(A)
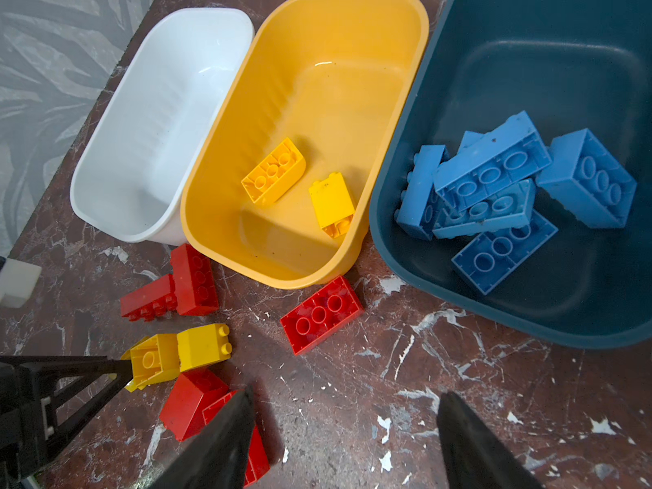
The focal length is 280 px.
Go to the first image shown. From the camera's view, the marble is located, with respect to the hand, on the right.
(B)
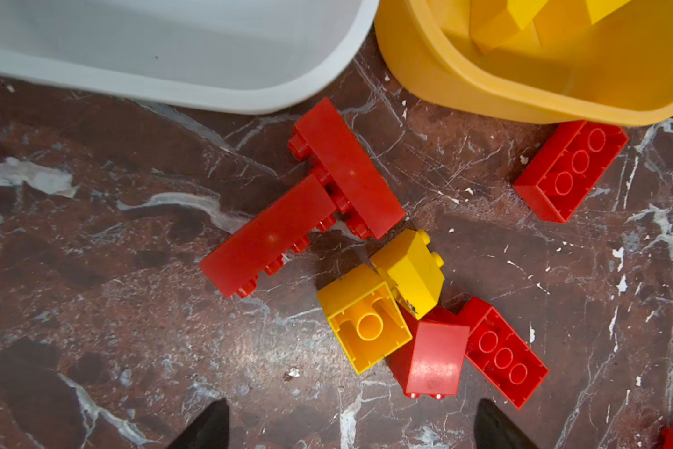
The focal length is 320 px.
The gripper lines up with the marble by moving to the left.
